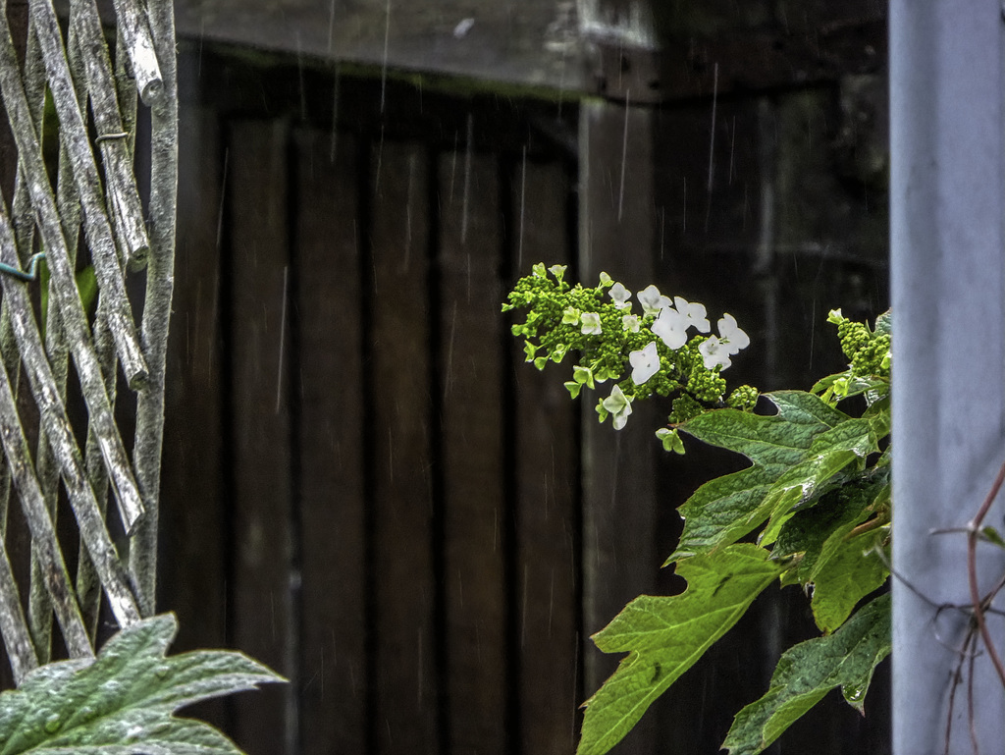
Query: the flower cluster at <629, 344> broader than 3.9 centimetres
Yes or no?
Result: yes
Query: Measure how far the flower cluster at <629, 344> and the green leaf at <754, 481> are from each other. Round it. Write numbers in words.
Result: twelve centimetres
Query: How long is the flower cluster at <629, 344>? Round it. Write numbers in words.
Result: seventeen centimetres
